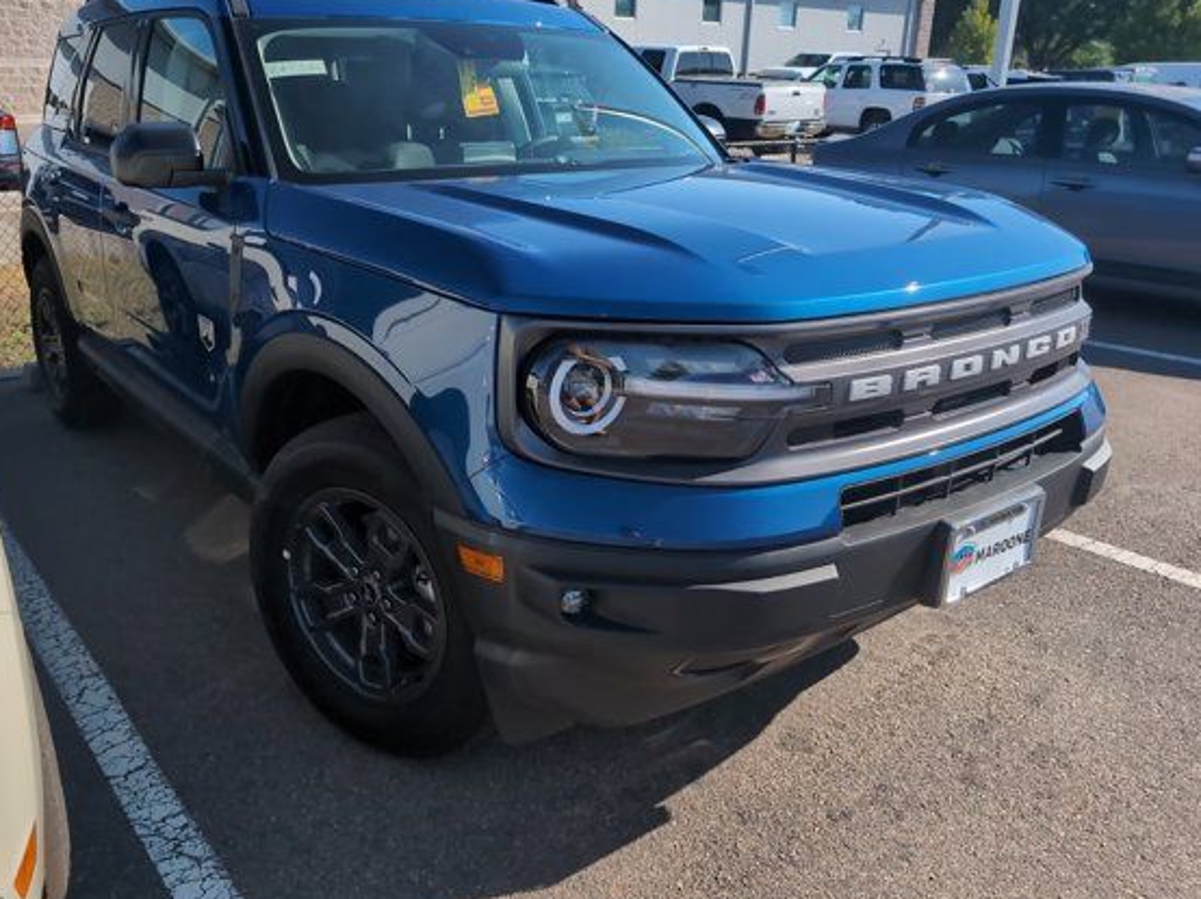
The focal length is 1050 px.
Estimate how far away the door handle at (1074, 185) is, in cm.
724.8
